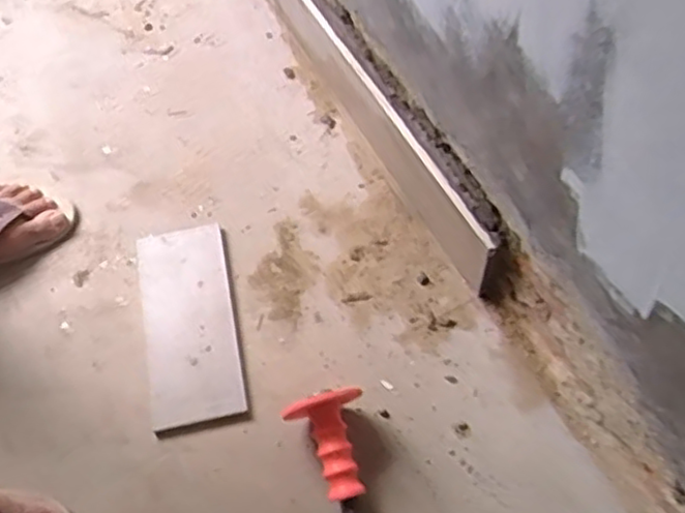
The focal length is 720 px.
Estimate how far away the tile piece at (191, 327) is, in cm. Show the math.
Edge pixels: (173, 231), (201, 421)
Real size ≈ 21.1 cm
Size in pixels = √((201 - 173)² + (421 - 231)²) = 192 px
Depth = focal length · real size / size in pixels = 720 · 21.1 / 192 = 79.1 cm
